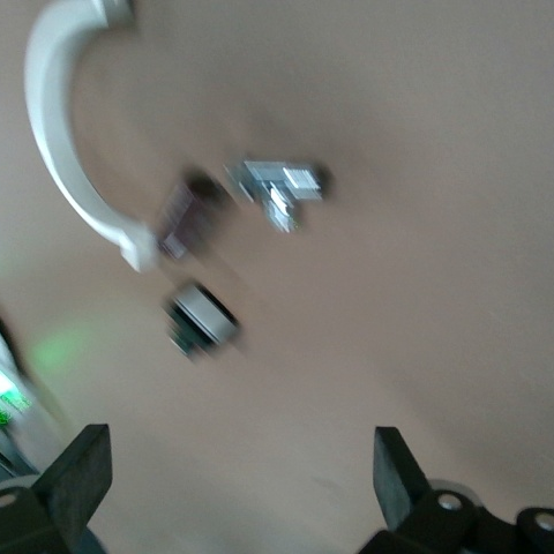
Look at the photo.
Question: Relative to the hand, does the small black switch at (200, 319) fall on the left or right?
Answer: Left, judging by the image.

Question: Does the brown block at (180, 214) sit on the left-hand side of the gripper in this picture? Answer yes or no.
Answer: yes

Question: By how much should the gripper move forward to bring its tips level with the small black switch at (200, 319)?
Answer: 175 millimetres in the pointing direction.

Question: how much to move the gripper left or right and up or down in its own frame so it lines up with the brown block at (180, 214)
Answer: Move the gripper 51 millimetres to the left and 96 millimetres up.

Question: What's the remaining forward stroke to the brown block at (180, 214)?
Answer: Roughly 150 millimetres ahead of the tips.

